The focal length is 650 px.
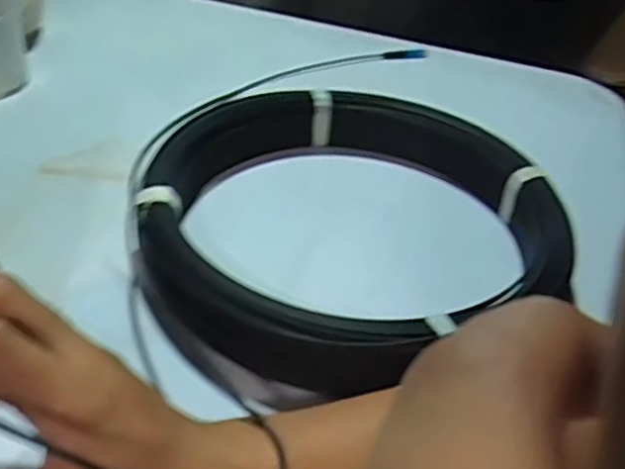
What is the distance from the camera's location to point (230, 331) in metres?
0.372

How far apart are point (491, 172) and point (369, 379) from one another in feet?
0.807

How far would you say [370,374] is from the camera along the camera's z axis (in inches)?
14.22

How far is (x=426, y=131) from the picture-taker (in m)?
0.559

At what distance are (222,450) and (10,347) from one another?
10.1 cm

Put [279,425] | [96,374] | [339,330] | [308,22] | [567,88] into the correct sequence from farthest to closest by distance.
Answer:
[308,22] → [567,88] → [339,330] → [279,425] → [96,374]

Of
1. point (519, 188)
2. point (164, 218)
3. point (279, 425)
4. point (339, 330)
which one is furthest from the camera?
point (519, 188)

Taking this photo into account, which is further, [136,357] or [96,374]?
[136,357]

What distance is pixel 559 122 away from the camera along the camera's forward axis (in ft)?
2.397

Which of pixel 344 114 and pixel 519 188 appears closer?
pixel 519 188

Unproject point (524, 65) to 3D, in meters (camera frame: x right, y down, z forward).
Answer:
(0.243, -0.193, 0.757)

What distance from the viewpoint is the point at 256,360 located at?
376 millimetres

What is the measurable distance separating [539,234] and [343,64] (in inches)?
14.51

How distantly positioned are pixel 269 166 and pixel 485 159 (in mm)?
178

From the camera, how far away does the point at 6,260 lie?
446mm

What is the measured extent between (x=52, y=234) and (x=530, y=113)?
1.744 feet

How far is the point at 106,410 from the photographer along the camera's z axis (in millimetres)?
245

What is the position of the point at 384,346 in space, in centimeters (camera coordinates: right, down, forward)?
(3.8, 6.0, 35.1)

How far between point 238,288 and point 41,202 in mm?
212

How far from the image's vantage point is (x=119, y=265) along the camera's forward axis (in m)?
0.446

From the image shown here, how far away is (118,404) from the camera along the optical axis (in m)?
0.250

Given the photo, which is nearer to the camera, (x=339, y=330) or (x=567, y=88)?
(x=339, y=330)

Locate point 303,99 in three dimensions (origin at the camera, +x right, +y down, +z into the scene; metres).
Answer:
(-0.008, -0.115, 0.554)
